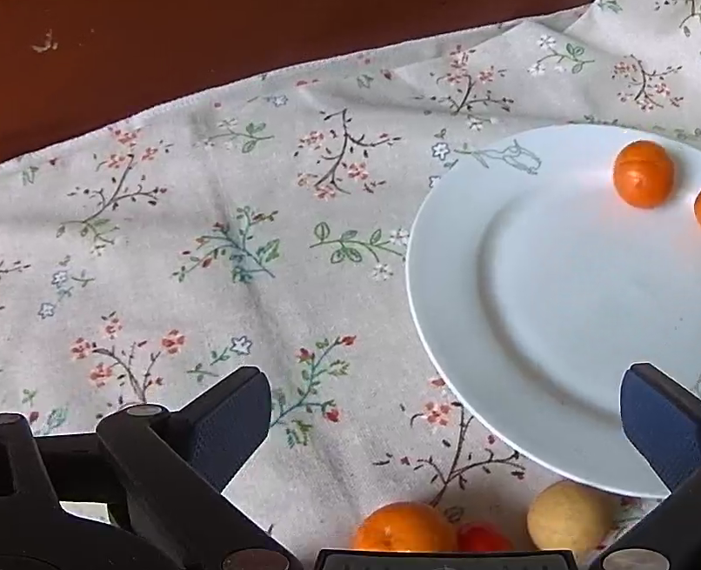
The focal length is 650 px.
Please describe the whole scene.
A pale cloth printed with flowers and leafy sprigs covers most of a reddish-brown surface. A white plate with small orange items on it sits on the right, and orange, red and pale yellow round items lie near the bottom. The dark jaws of a gripper reach in from the lower edge.
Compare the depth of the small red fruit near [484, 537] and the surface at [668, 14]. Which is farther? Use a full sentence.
In this photo, of the small red fruit near [484, 537] and the surface at [668, 14], the more distant one is the surface at [668, 14].
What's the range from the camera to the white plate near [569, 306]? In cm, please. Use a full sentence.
The distance between the lens and the white plate near [569, 306] is 26.5 cm.
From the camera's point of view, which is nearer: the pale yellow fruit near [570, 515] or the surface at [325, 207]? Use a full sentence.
Out of the pale yellow fruit near [570, 515] and the surface at [325, 207], closest to the camera is the pale yellow fruit near [570, 515].
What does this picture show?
It shows a robot gripper above a flowery cloth with a white plate and some small round fruit-like items.
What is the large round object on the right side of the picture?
It is a white plate.
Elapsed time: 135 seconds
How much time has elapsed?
135 seconds
